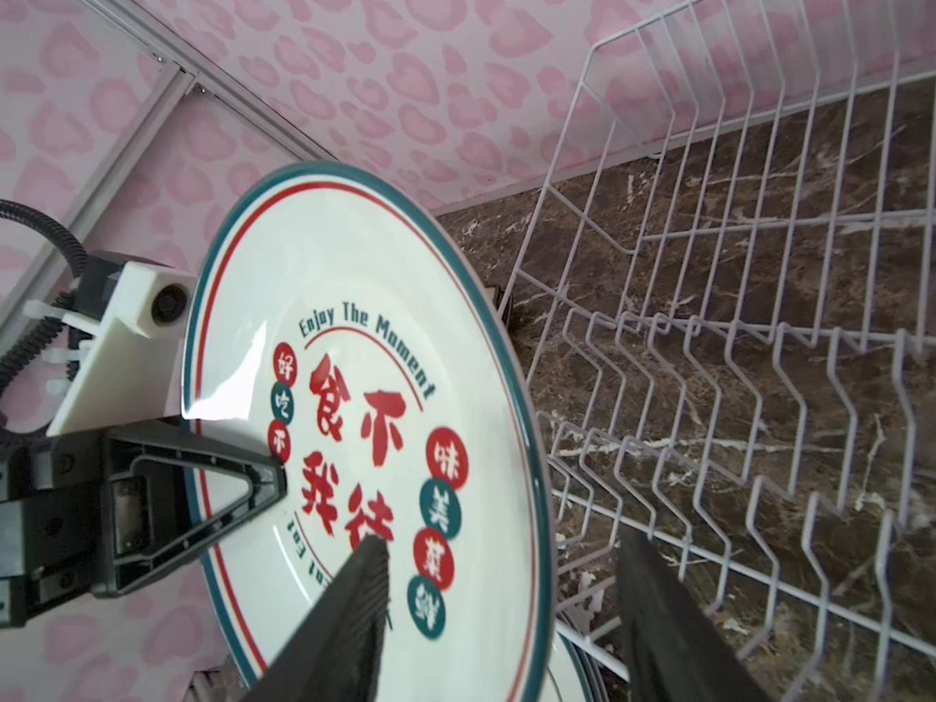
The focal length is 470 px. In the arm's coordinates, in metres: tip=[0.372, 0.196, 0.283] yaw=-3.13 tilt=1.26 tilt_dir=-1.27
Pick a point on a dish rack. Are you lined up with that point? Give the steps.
Dish rack: at (831, 293)
Spot straight below the gripper: (562, 576)
Gap right in the image ≈ 0.079 m
Gap up in the image ≈ 0.185 m
Image right, in the arm's axes = (cos(yaw), sin(yaw)) = (cos(-3.13), sin(-3.13)) = (-1.000, -0.012)
Image up, in the arm's axes = (-sin(yaw), cos(yaw)) = (0.012, -1.000)
Move = gap right × image right + gap up × image up = 0.079 × (-1.000, -0.012) + 0.185 × (0.012, -1.000) = (-0.077, -0.186) m
New position = tip + move = (0.372, 0.196) + (-0.077, -0.186) = (0.295, 0.010) m
Length of the move = √((-0.077)² + (-0.186)²) = 0.201 m
Lined up (within 0.02 m)? 0.201 ≥ 0.02, so no
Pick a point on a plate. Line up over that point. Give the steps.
Plate: at (352, 368)
Spot straight below the gripper: (562, 576)
Gap right in the image ≈ -0.068 m
Gap up in the image ≈ 0.069 m
Image right, in the arm's axes = (cos(yaw), sin(yaw)) = (cos(-3.13), sin(-3.13)) = (-1.000, -0.012)
Image up, in the arm's axes = (-sin(yaw), cos(yaw)) = (0.012, -1.000)
Move = gap right × image right + gap up × image up = -0.068 × (-1.000, -0.012) + 0.069 × (0.012, -1.000) = (0.069, -0.068) m
New position = tip + move = (0.372, 0.196) + (0.069, -0.068) = (0.441, 0.128) m
Length of the move = √(0.069² + (-0.068)²) = 0.097 m
Lined up to begin with (within 0.02 m)? 0.097 ≥ 0.02, so no
